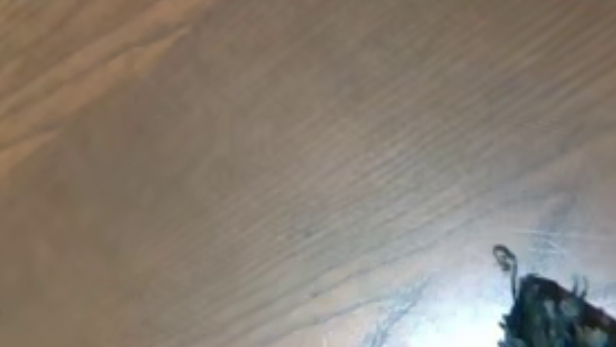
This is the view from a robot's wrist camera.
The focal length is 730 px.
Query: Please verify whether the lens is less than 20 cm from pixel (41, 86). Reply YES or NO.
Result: NO.
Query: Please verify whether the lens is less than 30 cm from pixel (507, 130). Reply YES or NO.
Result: NO.
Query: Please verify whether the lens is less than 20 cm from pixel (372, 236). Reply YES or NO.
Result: NO.
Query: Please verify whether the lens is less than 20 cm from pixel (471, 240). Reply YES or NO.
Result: NO.
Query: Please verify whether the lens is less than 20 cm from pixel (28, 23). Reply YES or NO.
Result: NO.
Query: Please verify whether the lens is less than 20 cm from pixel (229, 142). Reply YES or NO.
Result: NO.
